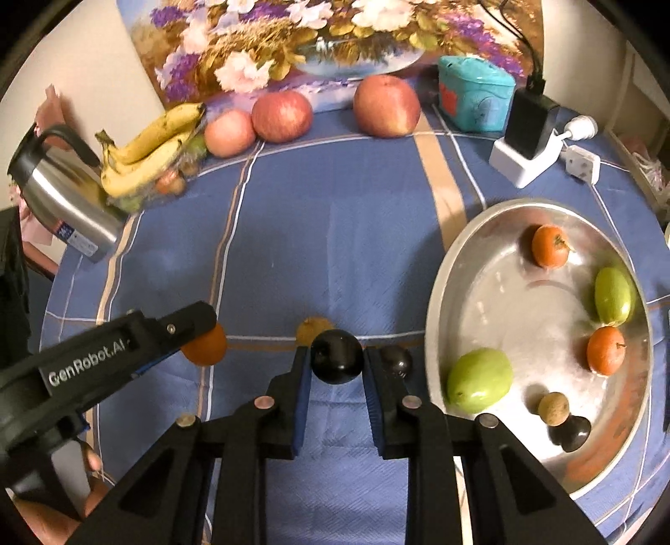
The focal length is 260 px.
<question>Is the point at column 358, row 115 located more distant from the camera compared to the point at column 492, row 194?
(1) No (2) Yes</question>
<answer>(2) Yes</answer>
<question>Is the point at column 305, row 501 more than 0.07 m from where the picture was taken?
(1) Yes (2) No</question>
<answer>(1) Yes</answer>
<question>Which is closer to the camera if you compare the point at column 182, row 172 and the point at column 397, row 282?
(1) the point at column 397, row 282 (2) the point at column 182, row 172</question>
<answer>(1) the point at column 397, row 282</answer>
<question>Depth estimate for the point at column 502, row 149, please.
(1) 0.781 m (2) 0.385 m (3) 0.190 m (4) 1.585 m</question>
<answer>(3) 0.190 m</answer>
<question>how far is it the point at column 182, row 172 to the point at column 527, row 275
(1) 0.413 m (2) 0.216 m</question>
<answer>(1) 0.413 m</answer>
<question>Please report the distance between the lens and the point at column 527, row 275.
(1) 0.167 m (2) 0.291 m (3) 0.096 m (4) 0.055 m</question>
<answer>(1) 0.167 m</answer>
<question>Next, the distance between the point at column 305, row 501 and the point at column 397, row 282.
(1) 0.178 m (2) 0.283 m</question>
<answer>(1) 0.178 m</answer>
